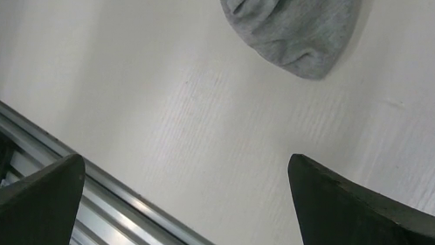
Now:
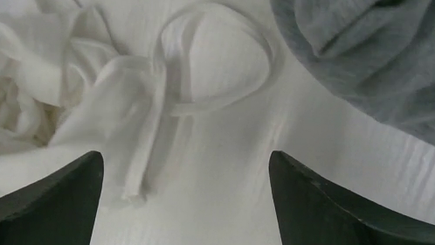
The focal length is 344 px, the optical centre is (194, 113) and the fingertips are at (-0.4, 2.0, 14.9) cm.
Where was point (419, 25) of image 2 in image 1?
[279, 1]
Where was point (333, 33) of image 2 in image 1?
[239, 2]
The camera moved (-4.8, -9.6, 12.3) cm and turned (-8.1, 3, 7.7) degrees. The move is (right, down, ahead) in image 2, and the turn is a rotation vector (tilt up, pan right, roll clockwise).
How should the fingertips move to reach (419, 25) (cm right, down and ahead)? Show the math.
Same point in image 1: (279, 1)
Lens distortion: small
Corrected for the turn = (279, 1) rotated by (8.1, -3, -7.7) degrees = (245, -64)
Disparity in x = 245 - 419 = -174 px
Pixels from centre = 245 - 194 = 51 px
Depth = (focal length * move right - pixels from centre * move ahead) / disparity = (344 * (-4.8) - 51 * 12.3) / (-174) = (-1651.2 - 627.3) / (-174) = -2278.5 / (-174) = 13.1 cm
Right of the camera = (x - centre x) * depth / focal length = (419 - 194) * 13.1 / 344 = 8.6 cm
Down from the camera = (y - centre y) * depth / focal length = (25 - 113) * 13.1 / 344 = -3.4 cm
From the fingertips = (right, down, depth) - fingertips = (8.6, -3.4, 13.1) - (-0.4, 2.0, 14.9) = (9.0, -5.4, -1.8) cm
Between the fingers? no
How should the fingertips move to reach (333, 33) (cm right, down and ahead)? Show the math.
Same point in image 1: (239, 2)
Lens distortion: small
Corrected for the turn = (239, 2) rotated by (8.1, -3, -7.7) degrees = (203, -58)
Disparity in x = 203 - 333 = -130 px
Pixels from centre = 203 - 194 = 9 px
Depth = (focal length * move right - pixels from centre * move ahead) / disparity = (344 * (-4.8) - 9 * 12.3) / (-130) = (-1651.2 - 110.7) / (-130) = -1761.9 / (-130) = 13.6 cm
Right of the camera = (x - centre x) * depth / focal length = (333 - 194) * 13.6 / 344 = 5.5 cm
Down from the camera = (y - centre y) * depth / focal length = (33 - 113) * 13.6 / 344 = -3.2 cm
From the fingertips = (right, down, depth) - fingertips = (5.5, -3.2, 13.6) - (-0.4, 2.0, 14.9) = (5.9, -5.2, -1.3) cm
Between the fingers? no
